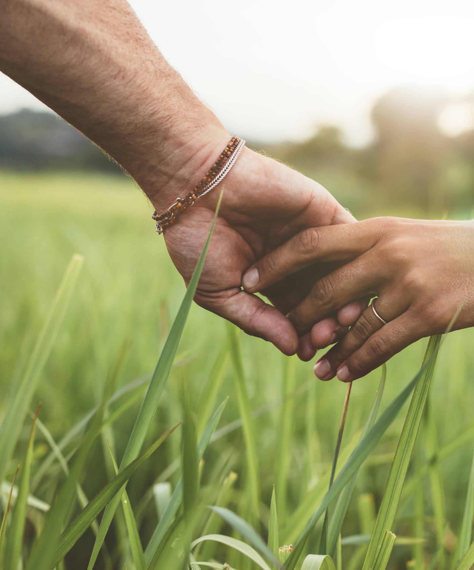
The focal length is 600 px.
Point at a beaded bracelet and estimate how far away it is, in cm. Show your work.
Pixel: (203, 185)
Edges: (156, 230), (244, 142)
Apparent size = √((244 − 156)² + (230 − 142)²) = 124 px
True size ≈ 6.8 cm
Distance = focal length × true size ÷ apparent size = 600 × 6.8 ÷ 124 = 32.9 cm
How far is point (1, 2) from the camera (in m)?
0.263
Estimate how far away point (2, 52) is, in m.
0.274
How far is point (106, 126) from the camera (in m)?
0.307
